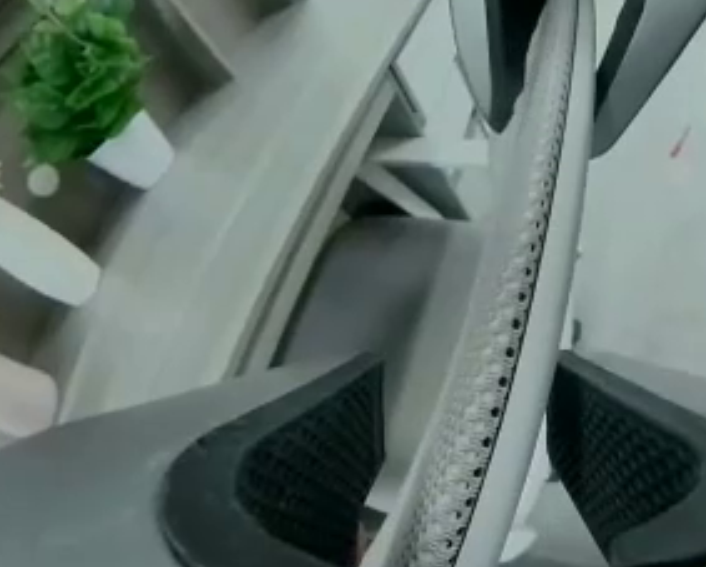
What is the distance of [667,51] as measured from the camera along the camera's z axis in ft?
0.262

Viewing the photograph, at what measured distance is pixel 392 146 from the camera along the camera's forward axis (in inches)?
23.69

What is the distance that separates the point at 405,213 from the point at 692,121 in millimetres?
912

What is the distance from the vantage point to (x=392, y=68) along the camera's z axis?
1.487ft

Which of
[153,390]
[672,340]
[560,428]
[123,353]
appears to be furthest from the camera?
[672,340]

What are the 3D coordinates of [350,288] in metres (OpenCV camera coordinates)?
(-0.005, 0.011, 0.798)

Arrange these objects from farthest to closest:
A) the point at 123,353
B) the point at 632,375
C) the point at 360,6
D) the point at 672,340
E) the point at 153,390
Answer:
the point at 672,340, the point at 360,6, the point at 123,353, the point at 153,390, the point at 632,375

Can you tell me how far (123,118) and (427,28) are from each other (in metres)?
0.470

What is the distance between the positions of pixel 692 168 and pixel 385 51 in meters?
0.919

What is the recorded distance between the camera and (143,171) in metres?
0.510

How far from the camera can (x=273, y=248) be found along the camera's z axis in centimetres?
34.2

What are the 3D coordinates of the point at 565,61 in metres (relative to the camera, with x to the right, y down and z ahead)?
(0.064, -0.066, 0.089)

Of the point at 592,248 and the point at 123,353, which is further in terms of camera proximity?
the point at 592,248

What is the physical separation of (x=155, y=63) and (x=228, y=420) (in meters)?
0.673

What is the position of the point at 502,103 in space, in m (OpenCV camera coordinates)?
(0.062, -0.075, 0.137)

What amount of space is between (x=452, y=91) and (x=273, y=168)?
1.356 ft

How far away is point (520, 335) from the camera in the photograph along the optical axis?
82mm

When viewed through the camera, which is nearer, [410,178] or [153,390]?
[153,390]

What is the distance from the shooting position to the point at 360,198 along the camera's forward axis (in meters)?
0.821

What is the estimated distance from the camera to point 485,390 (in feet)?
0.272

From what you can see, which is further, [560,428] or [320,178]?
[320,178]

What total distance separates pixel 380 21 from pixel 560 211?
498 millimetres

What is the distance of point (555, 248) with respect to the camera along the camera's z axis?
84 mm
